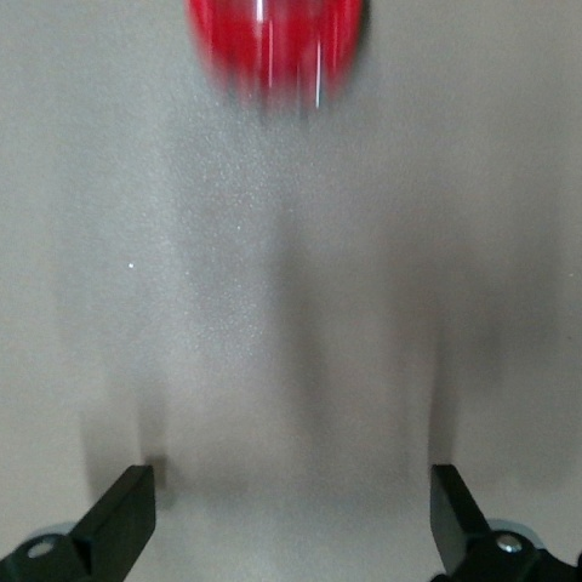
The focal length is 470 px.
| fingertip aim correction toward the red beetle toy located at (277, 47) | left: 0 cm; up: 13 cm |
